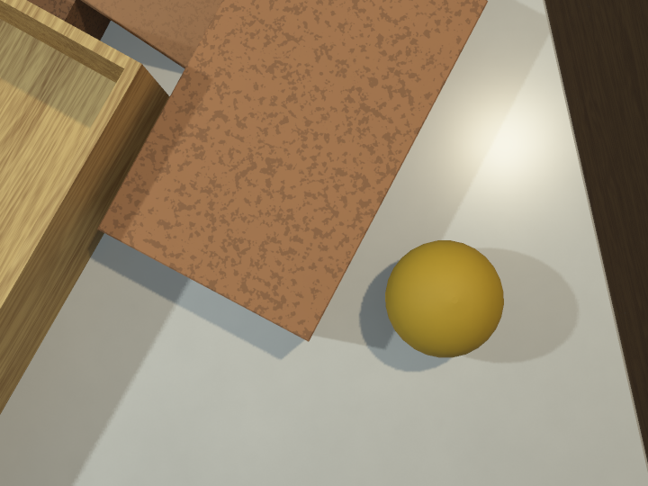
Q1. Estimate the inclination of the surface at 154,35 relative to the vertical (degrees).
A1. 50°

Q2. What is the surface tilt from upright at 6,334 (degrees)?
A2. 0°

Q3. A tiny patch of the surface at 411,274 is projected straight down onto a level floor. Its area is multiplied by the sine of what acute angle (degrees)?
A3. 41°

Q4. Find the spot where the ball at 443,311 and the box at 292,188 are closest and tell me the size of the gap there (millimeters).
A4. 24 mm

